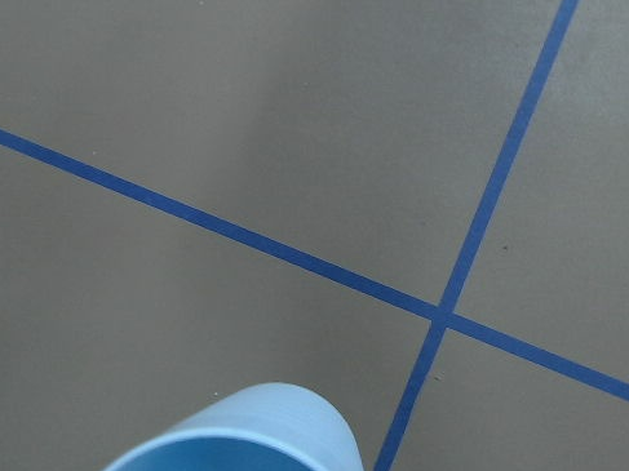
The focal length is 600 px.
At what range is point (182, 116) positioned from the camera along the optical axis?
0.412 metres

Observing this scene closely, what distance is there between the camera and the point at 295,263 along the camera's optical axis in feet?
1.308

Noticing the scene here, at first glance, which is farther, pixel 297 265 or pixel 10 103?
pixel 10 103

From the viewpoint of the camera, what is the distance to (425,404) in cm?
38.6

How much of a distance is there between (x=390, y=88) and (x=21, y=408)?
338mm

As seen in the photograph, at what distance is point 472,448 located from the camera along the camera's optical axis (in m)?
0.381

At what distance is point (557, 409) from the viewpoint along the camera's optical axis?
37.6cm

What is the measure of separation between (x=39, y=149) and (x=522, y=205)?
33.5cm

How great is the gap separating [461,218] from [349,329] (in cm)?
10.3

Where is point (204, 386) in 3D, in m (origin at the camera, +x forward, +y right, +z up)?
(0.405, -0.074, -0.102)

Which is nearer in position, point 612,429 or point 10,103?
point 612,429

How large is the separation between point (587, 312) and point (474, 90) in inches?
6.27

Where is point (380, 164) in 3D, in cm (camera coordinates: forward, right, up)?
(39.4, 4.4, 4.7)

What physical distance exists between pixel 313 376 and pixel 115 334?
5.49 inches

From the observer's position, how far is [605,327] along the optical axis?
14.70 inches

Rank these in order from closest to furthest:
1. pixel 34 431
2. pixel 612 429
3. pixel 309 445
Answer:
pixel 309 445 < pixel 612 429 < pixel 34 431

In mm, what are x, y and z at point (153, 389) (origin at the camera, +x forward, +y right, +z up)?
(409, -110, -105)

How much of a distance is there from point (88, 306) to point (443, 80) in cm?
28.7

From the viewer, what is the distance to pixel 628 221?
37.3 centimetres

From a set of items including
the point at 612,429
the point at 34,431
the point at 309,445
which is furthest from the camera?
the point at 34,431

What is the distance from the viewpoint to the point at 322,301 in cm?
39.6

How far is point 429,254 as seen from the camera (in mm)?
389

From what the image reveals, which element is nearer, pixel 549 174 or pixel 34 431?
pixel 549 174
